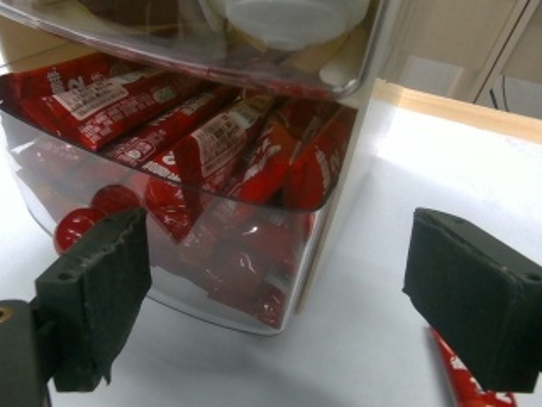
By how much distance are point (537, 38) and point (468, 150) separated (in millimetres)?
1222

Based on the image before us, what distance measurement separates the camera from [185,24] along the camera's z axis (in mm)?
85

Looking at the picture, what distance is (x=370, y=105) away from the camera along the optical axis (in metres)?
0.087

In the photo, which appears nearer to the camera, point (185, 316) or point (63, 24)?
point (63, 24)

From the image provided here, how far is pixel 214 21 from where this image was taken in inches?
3.28

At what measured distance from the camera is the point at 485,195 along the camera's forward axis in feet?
0.771

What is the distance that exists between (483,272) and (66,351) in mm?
79

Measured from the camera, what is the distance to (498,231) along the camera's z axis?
21.3cm

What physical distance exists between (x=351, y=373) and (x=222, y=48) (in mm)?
123

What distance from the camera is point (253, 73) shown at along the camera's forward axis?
0.267 feet

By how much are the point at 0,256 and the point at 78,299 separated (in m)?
0.133

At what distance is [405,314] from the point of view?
16.5 cm

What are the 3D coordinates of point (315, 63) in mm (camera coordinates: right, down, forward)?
(10, -31, 83)

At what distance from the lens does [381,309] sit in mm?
165

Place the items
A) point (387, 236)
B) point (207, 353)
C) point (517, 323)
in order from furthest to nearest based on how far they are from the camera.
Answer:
point (387, 236), point (207, 353), point (517, 323)

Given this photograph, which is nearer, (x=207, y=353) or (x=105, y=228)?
(x=105, y=228)

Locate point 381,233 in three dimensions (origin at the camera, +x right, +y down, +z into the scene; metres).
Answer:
(0.058, 0.016, 0.200)
